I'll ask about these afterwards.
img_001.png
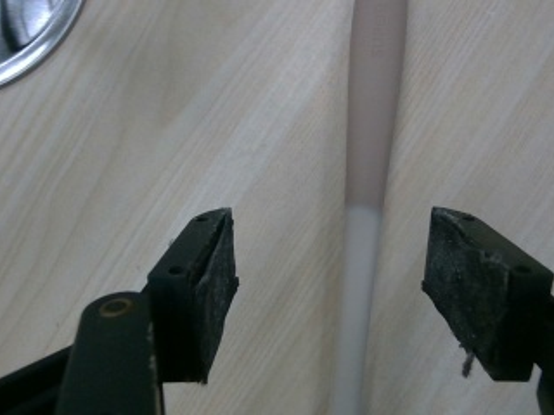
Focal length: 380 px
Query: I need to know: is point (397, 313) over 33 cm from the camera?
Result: No
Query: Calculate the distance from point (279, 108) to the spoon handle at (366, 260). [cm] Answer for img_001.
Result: roughly 8.1 cm
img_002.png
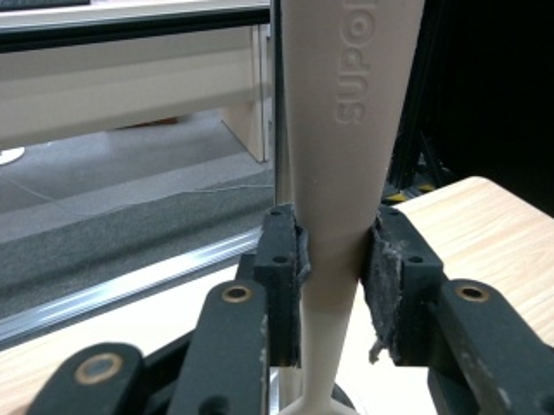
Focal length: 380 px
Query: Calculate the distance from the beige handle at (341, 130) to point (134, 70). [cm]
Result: They're about 153.8 cm apart.
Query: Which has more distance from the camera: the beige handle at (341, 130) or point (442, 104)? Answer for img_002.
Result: Looks like point (442, 104).
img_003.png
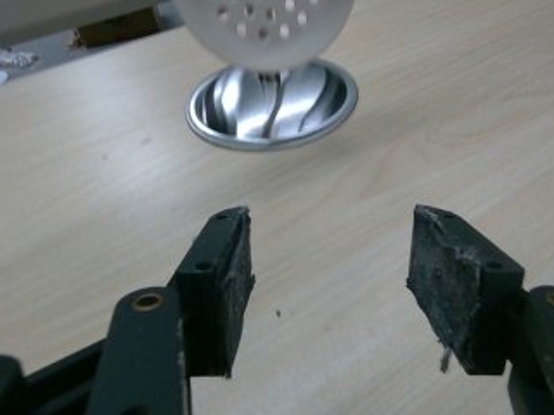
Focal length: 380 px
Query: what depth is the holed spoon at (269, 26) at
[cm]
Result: Somewhere near 21.9 cm.
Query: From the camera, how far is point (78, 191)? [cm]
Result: 27.1 cm.
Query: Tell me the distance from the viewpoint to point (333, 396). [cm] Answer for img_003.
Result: About 16.0 cm from the camera.
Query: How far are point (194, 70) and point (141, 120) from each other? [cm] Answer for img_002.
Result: That's roughly 29.7 cm.
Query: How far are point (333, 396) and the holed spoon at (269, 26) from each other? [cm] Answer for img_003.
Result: Roughly 19.8 cm in a straight line.
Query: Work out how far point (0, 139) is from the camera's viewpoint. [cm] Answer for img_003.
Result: The depth is 32.8 cm.
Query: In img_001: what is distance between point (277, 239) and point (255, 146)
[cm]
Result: approx 4.5 cm
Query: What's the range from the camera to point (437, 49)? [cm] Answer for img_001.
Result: About 17.0 cm.
